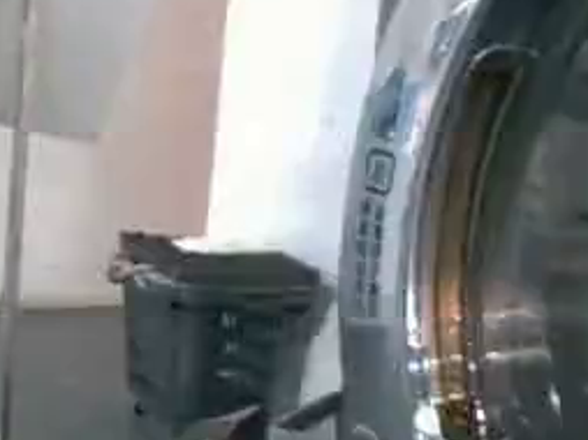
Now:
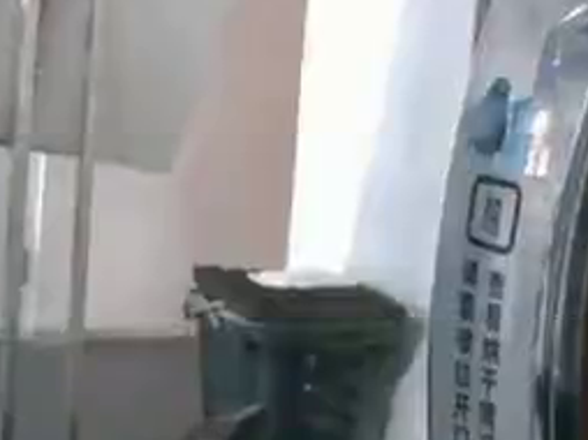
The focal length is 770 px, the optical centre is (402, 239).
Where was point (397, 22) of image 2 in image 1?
[315, 8]
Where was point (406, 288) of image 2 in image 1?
[318, 254]
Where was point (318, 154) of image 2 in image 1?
[238, 129]
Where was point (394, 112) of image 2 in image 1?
[312, 92]
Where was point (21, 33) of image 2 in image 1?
out of view
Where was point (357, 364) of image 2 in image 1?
[275, 323]
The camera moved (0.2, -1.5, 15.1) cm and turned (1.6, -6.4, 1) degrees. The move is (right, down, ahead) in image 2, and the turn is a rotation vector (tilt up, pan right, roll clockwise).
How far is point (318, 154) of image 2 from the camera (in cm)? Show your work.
In image 1: (238, 129)
Lens distortion: small
Corrected for the turn = (238, 129) rotated by (-1.6, 6.4, -1) degrees = (325, 155)
Parallax in x = 325 - 318 = 7 px, too small to triangulate
Depth by eye ≈ 195.1 cm
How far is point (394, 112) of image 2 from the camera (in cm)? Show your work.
In image 1: (312, 92)
Lens distortion: small
Corrected for the turn = (312, 92) rotated by (-1.6, 6.4, -1) degrees = (396, 116)
Parallax in y = 116 - 112 = 4 px, too small to triangulate
Depth by eye ≈ 171.2 cm
